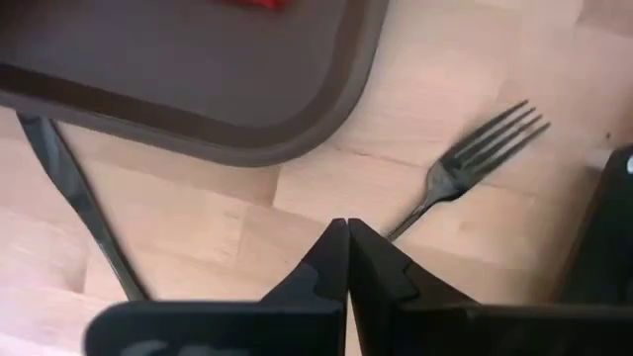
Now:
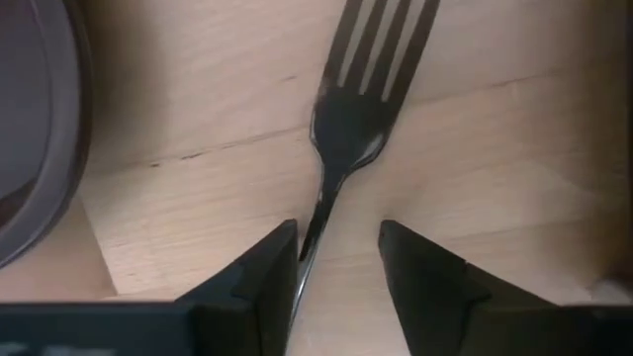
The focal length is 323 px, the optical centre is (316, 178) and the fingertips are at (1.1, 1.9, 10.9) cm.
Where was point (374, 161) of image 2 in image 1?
[451, 201]
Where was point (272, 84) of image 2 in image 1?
[422, 140]
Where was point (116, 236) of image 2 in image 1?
[293, 176]
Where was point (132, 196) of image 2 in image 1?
[316, 160]
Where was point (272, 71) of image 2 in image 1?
[425, 134]
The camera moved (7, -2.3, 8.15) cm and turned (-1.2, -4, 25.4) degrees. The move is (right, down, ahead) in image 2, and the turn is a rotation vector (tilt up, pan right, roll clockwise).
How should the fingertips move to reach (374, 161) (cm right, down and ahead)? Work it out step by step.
In image 1: (451, 201)
Lens distortion: small
With the camera's turn undone = (451, 201) rotated by (1.2, 4, -25.4) degrees = (473, 128)
Disparity in x = 473 − 374 = 99 px
Pixels from centre = 473 − 316 = 157 px
Depth = (focal length × move right − pixels from centre × move ahead) ÷ disparity = (323 × 7 − 157 × 8.15) ÷ 99 = (2261 − 1279.55) ÷ 99 = 981.45 ÷ 99 = 9.9 cm
Right of the camera = (x − centre x) × depth ÷ focal length = (374 − 316) × 9.9 ÷ 323 = 1.8 cm
Down from the camera = (y − centre y) × depth ÷ focal length = (161 − 178) × 9.9 ÷ 323 = -0.5 cm
From the fingertips = (right, down, depth) − fingertips = (1.8, -0.5, 9.9) − (1.1, 1.9, 10.9) = (0.7, -2.4, -1.0) cm
If I closed now, would that point be between the fingertips? no
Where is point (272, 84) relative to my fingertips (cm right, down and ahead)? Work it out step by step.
In image 1: (422, 140)
Lens distortion: small
With the camera's turn undone = (422, 140) rotated by (1.2, 4, -25.4) degrees = (418, 84)
Disparity in x = 418 − 272 = 146 px
Pixels from centre = 418 − 316 = 102 px
Depth = (focal length × move right − pixels from centre × move ahead) ÷ disparity = (323 × 7 − 102 × 8.15) ÷ 146 = (2261 − 831.3) ÷ 146 = 1429.7 ÷ 146 = 9.8 cm
Right of the camera = (x − centre x) × depth ÷ focal length = (272 − 316) × 9.8 ÷ 323 = -1.3 cm
Down from the camera = (y − centre y) × depth ÷ focal length = (84 − 178) × 9.8 ÷ 323 = -2.9 cm
From the fingertips = (right, down, depth) − fingertips = (-1.3, -2.9, 9.8) − (1.1, 1.9, 10.9) = (-2.4, -4.8, -1.1) cm
If I closed now, would that point be between the fingertips? no
